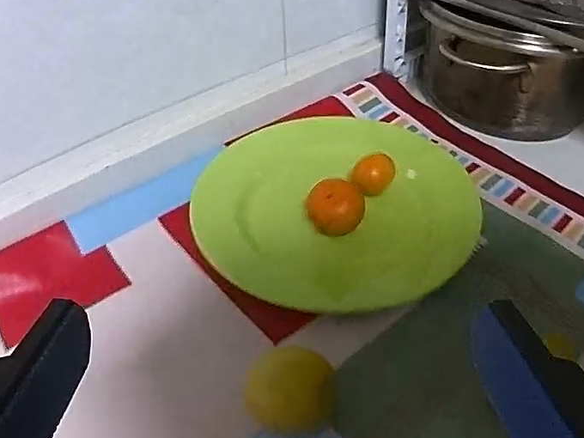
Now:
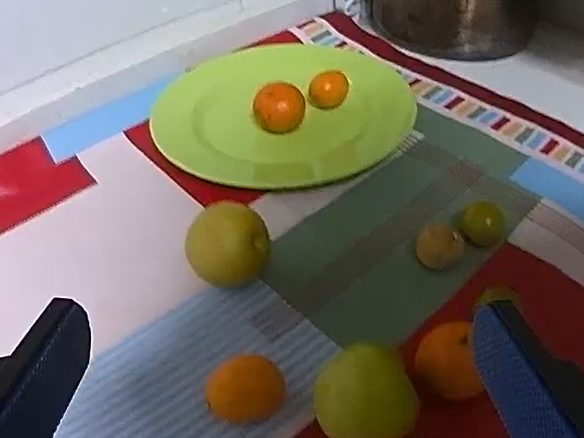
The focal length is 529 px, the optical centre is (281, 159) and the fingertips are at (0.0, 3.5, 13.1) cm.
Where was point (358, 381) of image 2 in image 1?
out of view
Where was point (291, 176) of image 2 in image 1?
[350, 292]
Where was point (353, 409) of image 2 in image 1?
out of view
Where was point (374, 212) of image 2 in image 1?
[440, 338]
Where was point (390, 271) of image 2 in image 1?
[459, 413]
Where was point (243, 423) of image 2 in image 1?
out of view
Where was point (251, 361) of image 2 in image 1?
out of view
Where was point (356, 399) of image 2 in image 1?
out of view
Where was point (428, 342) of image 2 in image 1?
out of view
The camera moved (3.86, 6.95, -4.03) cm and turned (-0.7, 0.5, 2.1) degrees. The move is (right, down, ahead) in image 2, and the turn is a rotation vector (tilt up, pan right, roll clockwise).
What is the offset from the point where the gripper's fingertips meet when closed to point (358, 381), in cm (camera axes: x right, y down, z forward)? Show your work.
In image 1: out of view, so can't triangulate
Estimated depth ≈ 20.6 cm
Right of the camera ≈ 3.2 cm
Down from the camera ≈ 9.3 cm
Offset = (right, down, depth) − fingertips = (3.2, 9.3, 20.6) − (0.0, 3.5, 13.1) = (3.2, 5.8, 7.5) cm
Between the fingers? no
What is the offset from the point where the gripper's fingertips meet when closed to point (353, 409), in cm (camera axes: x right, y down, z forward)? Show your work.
In image 1: out of view, so can't triangulate
Estimated depth ≈ 20.1 cm
Right of the camera ≈ 3.0 cm
Down from the camera ≈ 10.4 cm
Offset = (right, down, depth) − fingertips = (3.0, 10.4, 20.1) − (0.0, 3.5, 13.1) = (3.0, 6.9, 7.0) cm
Between the fingers? no
